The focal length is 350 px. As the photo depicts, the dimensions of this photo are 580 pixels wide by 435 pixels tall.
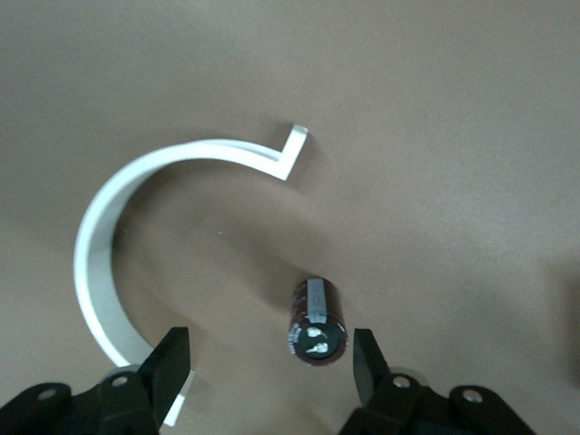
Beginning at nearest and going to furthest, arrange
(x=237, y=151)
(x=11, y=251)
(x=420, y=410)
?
(x=420, y=410) → (x=237, y=151) → (x=11, y=251)

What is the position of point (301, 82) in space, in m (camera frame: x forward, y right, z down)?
(0.183, 0.004, -0.072)

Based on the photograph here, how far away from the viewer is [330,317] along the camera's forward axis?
164 mm

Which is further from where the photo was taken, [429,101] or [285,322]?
[285,322]

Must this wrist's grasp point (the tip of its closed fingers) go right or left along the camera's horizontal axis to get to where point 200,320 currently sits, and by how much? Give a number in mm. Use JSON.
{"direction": "left", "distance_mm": 48}

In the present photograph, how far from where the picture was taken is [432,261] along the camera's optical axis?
202 mm

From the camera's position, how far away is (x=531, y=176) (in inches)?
7.35

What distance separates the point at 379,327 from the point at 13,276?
0.762 ft

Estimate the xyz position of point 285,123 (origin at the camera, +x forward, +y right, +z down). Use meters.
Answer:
(0.188, -0.004, -0.052)

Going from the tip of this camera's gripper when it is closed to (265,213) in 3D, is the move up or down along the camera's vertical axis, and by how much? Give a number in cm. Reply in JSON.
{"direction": "up", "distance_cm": 6.7}

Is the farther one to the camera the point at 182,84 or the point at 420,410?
the point at 182,84

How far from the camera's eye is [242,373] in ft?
0.749

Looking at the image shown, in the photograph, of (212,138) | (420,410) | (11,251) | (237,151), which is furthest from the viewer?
(11,251)

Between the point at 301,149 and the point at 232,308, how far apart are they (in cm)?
10.5

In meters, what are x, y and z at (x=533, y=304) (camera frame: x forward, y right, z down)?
(0.204, 0.141, 0.048)

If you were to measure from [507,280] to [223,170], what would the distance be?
0.573ft

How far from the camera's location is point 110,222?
19.7 centimetres

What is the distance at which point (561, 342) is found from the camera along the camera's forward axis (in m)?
0.208

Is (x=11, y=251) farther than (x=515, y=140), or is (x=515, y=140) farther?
(x=11, y=251)

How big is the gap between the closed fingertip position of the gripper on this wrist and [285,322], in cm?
5.3

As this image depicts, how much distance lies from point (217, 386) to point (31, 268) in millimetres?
140

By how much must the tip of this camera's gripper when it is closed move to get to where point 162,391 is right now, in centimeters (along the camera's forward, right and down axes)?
(-4.0, -3.6, -0.2)

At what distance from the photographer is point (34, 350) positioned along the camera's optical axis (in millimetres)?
234

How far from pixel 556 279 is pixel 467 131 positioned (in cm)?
10.1

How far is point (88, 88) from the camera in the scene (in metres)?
0.190

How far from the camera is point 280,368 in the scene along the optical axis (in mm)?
225

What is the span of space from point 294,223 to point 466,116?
0.352 feet
